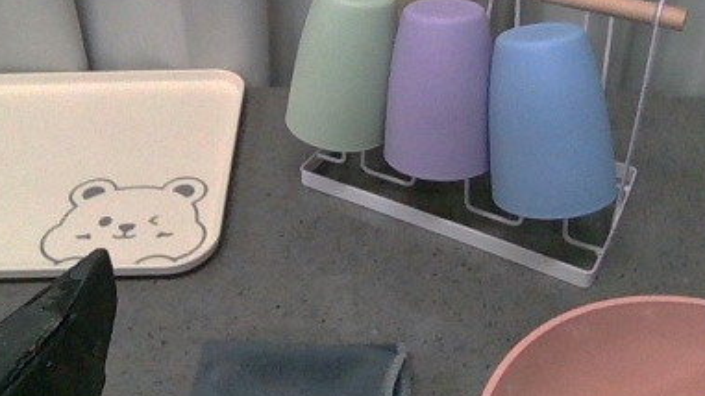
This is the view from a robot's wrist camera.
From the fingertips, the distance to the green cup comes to 0.41 metres.
